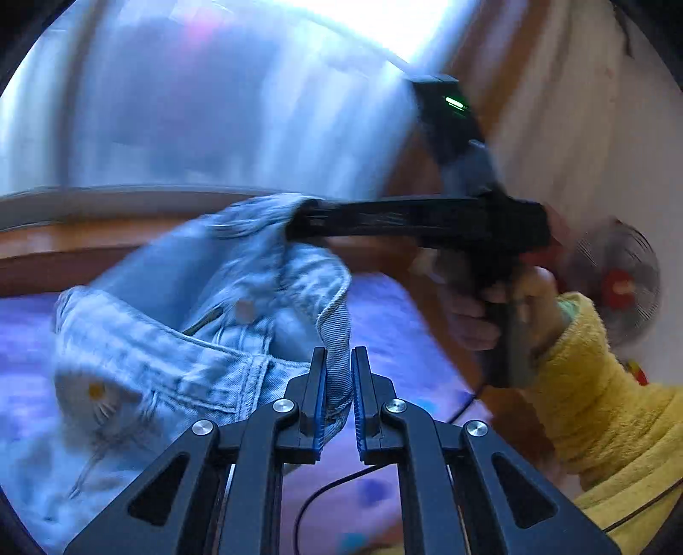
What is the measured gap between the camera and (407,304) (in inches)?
24.49

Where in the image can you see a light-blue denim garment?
(171, 342)

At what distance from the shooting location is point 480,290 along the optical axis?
134 mm

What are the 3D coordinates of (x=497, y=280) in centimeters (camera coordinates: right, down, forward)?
(8.8, -0.5, 13.0)

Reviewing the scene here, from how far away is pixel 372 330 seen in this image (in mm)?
510

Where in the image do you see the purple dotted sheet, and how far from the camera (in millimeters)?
(384, 308), 578 millimeters

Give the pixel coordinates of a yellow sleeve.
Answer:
(598, 384)

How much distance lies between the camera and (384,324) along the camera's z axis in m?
0.536

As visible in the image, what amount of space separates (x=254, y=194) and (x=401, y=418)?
538 millimetres

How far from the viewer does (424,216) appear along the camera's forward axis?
0.418 feet

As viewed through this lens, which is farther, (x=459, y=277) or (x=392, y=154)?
(x=392, y=154)

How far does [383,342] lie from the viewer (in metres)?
0.494

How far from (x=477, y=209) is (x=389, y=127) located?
0.566m

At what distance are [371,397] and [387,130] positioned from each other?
64.9 centimetres

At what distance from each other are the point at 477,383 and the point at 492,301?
18.67 inches

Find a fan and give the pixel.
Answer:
(619, 282)

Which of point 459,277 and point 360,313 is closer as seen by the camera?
point 459,277

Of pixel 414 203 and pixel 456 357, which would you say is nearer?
pixel 414 203

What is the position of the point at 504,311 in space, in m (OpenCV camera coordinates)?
(0.097, 0.013, 0.135)

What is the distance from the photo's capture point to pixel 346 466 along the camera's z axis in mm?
271

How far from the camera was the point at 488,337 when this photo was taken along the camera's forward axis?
14.0cm
